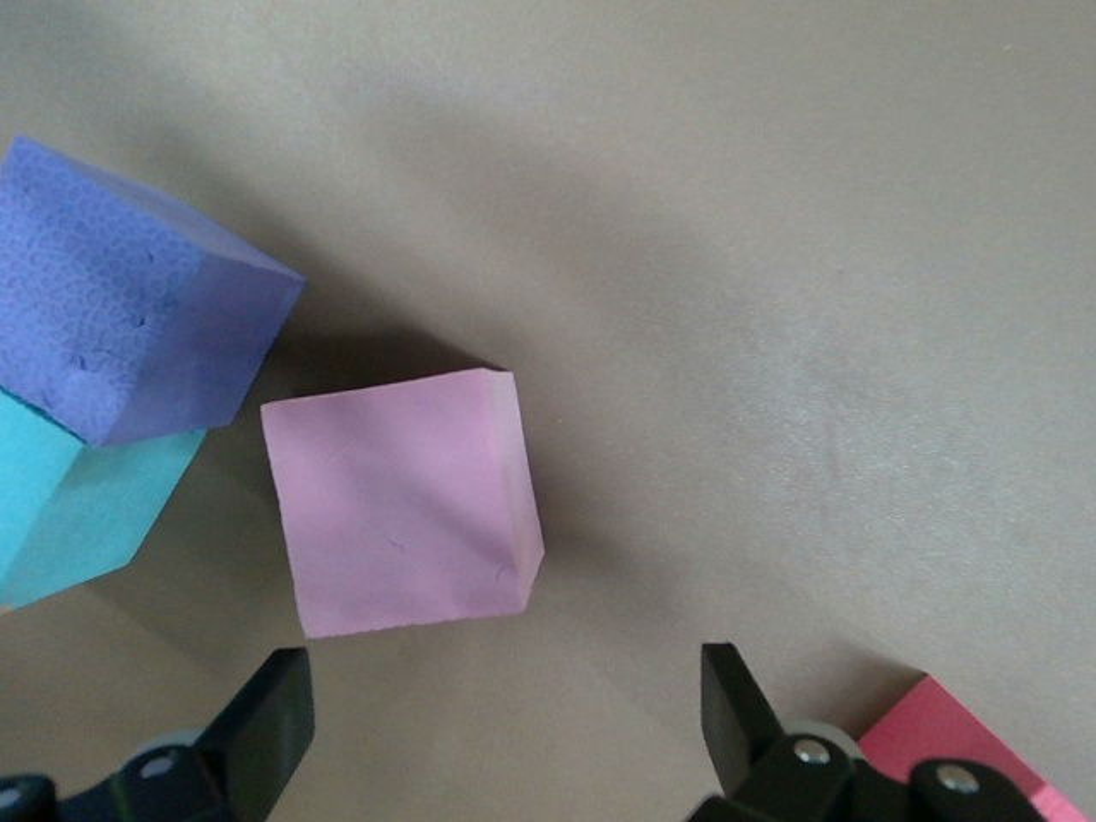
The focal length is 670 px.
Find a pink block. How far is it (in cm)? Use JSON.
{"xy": [405, 487], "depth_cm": 15.8}
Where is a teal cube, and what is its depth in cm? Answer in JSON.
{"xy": [81, 506], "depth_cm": 18.6}
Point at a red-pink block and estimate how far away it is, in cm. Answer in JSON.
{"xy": [930, 726], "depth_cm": 19.8}
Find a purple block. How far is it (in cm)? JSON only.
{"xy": [142, 315], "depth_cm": 16.2}
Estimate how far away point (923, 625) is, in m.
0.215
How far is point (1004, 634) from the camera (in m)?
0.213
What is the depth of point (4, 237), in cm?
16.0
